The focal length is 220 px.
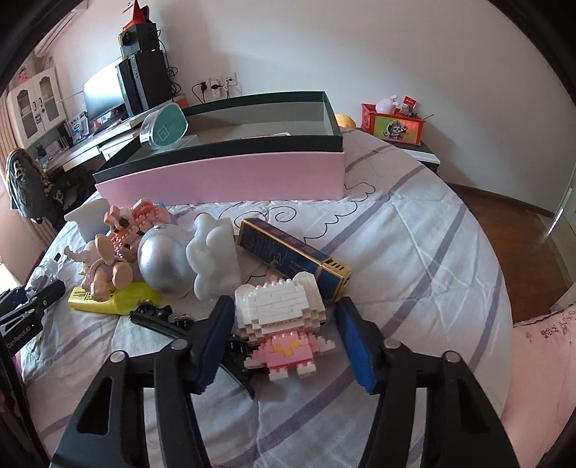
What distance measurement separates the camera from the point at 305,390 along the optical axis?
88 mm

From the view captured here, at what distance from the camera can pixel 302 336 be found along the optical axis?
0.299 feet

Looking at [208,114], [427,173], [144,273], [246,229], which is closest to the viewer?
[144,273]

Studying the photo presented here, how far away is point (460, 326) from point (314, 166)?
15.1 centimetres

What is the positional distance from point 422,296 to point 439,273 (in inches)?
0.96

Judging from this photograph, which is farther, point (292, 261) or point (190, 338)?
point (292, 261)

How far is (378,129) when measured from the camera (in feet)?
3.10

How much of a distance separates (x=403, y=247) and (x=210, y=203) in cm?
16.6

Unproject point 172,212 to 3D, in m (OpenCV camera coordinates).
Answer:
(-0.107, -0.033, 0.194)

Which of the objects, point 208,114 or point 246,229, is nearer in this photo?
point 246,229

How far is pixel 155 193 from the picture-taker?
193 millimetres

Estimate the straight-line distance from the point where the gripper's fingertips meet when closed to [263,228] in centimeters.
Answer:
5.1

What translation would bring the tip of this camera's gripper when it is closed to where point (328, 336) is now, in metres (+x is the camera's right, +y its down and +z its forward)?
(0.022, 0.009, -0.024)

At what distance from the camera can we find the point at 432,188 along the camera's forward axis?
182 mm

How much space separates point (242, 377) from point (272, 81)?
52.49 inches

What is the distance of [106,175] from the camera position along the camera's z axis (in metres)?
0.18

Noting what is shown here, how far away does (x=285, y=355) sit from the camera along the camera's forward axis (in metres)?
0.09

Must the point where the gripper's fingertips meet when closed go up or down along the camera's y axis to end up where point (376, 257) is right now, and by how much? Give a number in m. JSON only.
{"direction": "up", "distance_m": 0.029}

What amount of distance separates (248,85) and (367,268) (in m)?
1.31

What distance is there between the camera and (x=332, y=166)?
0.522 feet

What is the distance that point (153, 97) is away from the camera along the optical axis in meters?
0.85

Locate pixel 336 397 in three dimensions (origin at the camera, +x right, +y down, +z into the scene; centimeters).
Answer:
(2.4, 7.0, 8.3)

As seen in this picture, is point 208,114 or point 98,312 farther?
point 208,114

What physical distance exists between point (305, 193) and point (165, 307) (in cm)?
13.7

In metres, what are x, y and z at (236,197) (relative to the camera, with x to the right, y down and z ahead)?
(-0.042, -0.044, 0.190)

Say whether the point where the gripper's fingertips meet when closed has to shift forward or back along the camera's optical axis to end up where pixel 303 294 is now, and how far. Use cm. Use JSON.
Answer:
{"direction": "back", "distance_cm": 3.1}

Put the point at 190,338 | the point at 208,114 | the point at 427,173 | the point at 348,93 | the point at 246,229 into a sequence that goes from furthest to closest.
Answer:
1. the point at 348,93
2. the point at 208,114
3. the point at 427,173
4. the point at 246,229
5. the point at 190,338
